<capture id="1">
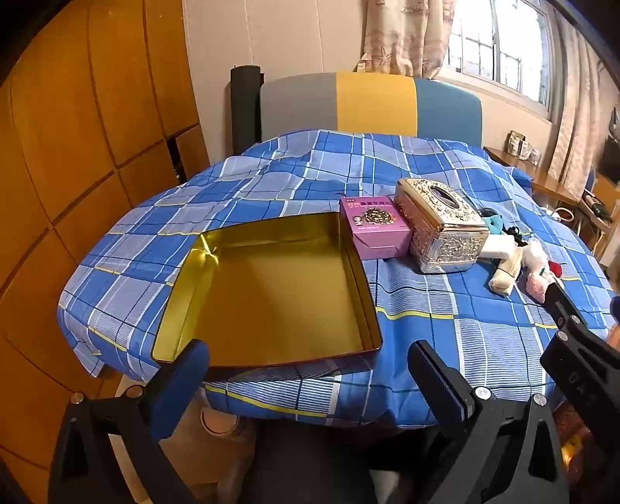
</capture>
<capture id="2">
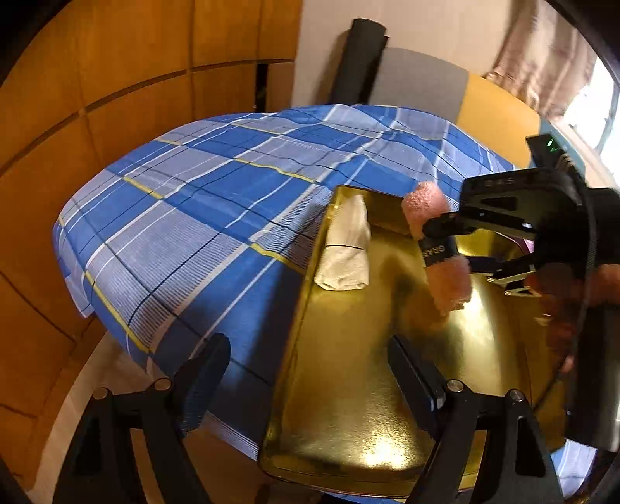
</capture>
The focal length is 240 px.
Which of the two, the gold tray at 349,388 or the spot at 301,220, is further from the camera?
the spot at 301,220

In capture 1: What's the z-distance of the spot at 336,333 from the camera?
30.9 centimeters

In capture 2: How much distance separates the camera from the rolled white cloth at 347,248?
22.9 centimeters

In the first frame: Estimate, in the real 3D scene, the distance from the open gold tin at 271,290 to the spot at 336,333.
12.6 centimeters

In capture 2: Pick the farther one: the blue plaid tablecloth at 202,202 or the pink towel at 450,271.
the blue plaid tablecloth

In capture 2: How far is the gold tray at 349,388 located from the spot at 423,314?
10.7 centimeters

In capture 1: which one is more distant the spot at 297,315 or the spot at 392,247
the spot at 392,247

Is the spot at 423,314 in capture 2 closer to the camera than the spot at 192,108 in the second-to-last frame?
yes

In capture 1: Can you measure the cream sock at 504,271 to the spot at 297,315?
38.1 centimeters

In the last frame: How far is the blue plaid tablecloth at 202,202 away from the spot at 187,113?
60.5 centimeters

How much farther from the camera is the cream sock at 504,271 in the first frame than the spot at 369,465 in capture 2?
20.1 centimeters

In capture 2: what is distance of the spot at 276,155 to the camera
40.6 centimeters

